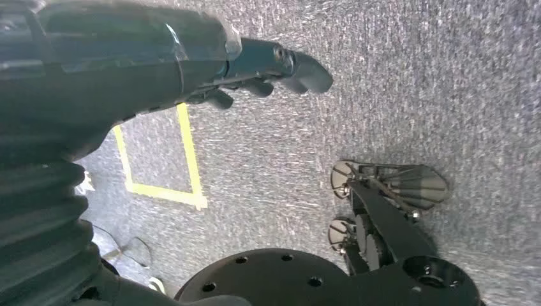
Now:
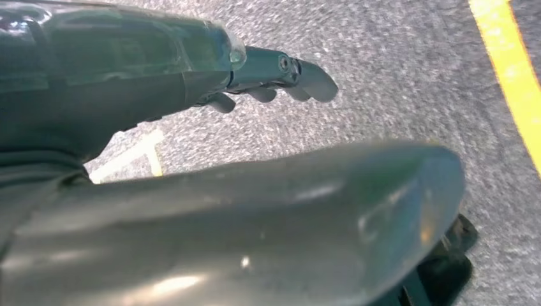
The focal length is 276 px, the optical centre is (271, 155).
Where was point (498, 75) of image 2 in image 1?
out of view
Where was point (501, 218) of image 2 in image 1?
[523, 251]
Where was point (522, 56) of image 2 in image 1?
out of view
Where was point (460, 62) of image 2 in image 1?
out of view
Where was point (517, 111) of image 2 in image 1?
out of view
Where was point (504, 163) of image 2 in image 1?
out of view
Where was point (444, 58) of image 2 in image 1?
out of view
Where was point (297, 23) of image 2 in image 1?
out of view
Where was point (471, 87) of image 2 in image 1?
out of view
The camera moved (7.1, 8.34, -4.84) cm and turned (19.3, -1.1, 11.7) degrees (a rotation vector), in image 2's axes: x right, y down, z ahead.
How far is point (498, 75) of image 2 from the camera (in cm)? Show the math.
Match in image 1: out of view, so can't triangulate
Depth by eye ~ 33.4 cm
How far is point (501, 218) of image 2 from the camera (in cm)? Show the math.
Match in image 1: (523, 251)
Lens distortion: small
Corrected for the turn = (523, 251) rotated by (-19.3, 1.1, -11.7) degrees = (603, 307)
Shift in x = 603 - 501 = 102 px
Pixels from centre = 603 - 271 = 332 px
Depth = (focal length * move right - pixels from centre * move ahead) / shift = (276 * 7.1 - 332 * (-4.84)) / 102 = (1959.6 - (-1606.88)) / 102 = 3566.48 / 102 = 35.0 cm
